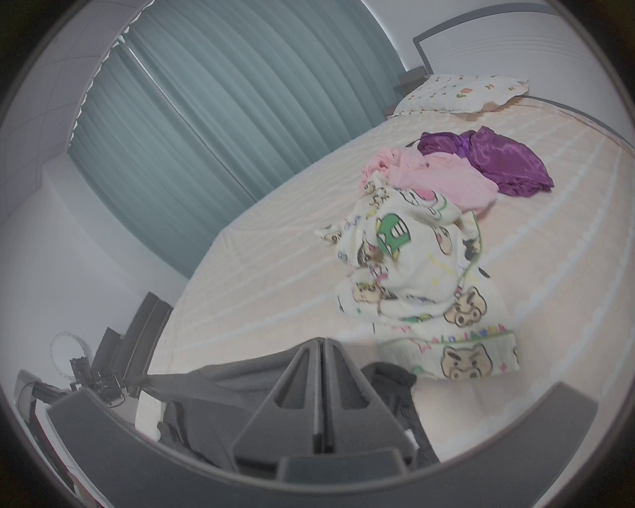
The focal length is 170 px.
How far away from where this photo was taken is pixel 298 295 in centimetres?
30.7

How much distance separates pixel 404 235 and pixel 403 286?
0.044 meters

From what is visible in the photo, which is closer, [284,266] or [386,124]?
[284,266]

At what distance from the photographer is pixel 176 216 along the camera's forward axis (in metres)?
1.507

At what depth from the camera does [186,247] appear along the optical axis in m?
1.767

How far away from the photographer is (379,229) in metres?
0.161

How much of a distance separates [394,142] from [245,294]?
2.372 feet

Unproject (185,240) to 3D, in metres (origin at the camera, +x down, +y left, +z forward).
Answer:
(-0.163, 1.542, 1.706)

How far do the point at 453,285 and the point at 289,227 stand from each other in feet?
1.526

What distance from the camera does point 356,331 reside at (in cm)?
20.5

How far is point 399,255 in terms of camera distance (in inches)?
5.38

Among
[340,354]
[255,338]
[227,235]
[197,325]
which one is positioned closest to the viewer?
[340,354]

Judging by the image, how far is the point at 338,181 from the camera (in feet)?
1.863

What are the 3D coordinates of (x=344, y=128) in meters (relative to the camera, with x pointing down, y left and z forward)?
(-1.006, -0.219, 1.180)

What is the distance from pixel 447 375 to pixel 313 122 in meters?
1.534

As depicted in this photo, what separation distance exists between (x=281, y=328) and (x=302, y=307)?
0.172 feet

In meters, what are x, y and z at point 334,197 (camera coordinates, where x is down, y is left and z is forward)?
(-0.170, -0.052, 0.498)

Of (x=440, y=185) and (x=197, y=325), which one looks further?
(x=197, y=325)

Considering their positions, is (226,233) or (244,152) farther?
(244,152)

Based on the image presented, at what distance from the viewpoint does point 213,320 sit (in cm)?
41.8

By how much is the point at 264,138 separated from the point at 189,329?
1368mm

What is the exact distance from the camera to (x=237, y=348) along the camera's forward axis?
29.8 centimetres

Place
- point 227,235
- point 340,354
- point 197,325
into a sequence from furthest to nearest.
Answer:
point 227,235 → point 197,325 → point 340,354
